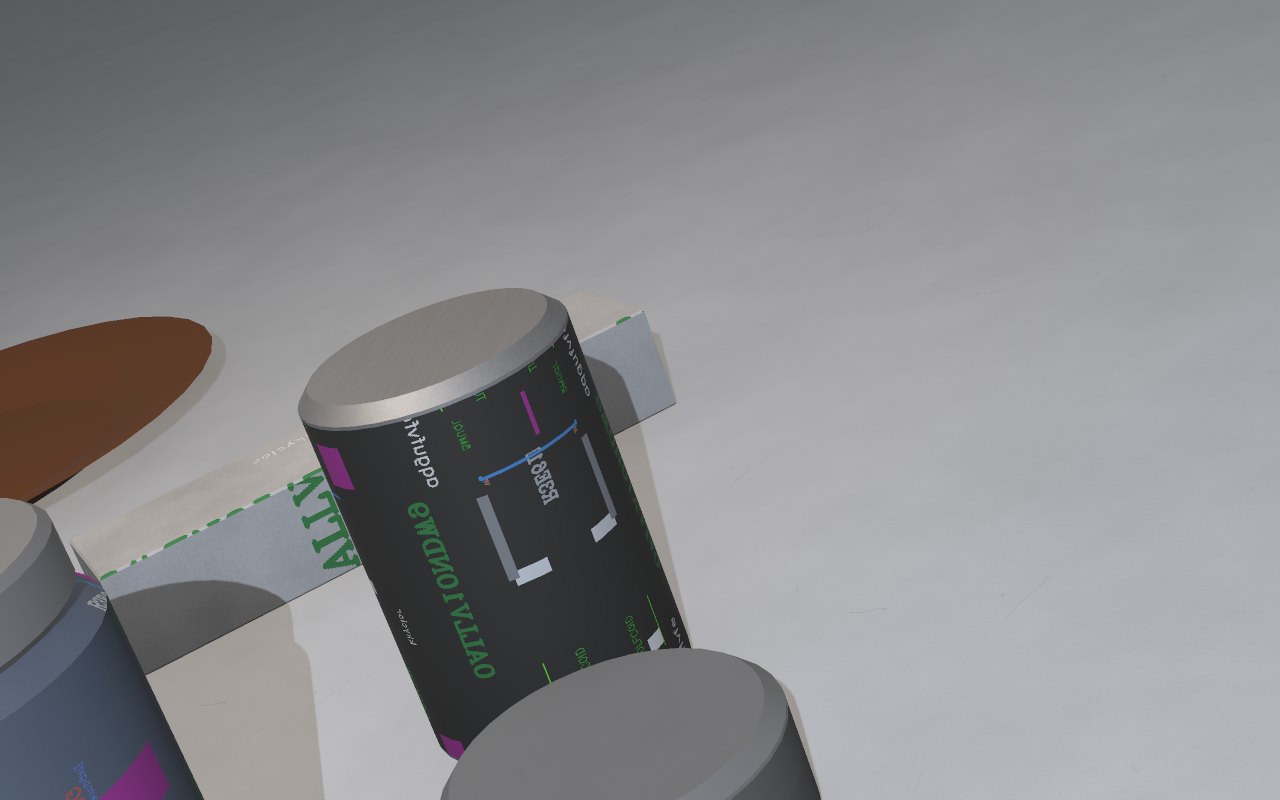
Q1. how far away is the can at (487, 503) from the camera in this shot
In centimeters, please.
A1. 55.8 centimetres

Q2. Estimate the camera's range to the spot at (502, 791). In centimeters, please.
A2. 51.3 centimetres

Q3. The spot at (760, 671) is how far from the can at (487, 503)? In centimeters, please.
A3. 8.2 centimetres

Q4. From where this photo was taken, how far away is the spot at (686, 692)? In centimeters, please.
A4. 52.7 centimetres

Q5. Along the camera's depth axis, how much farther is the spot at (677, 111) than the spot at (778, 180)? In centimeters, please.
A5. 17.0 centimetres

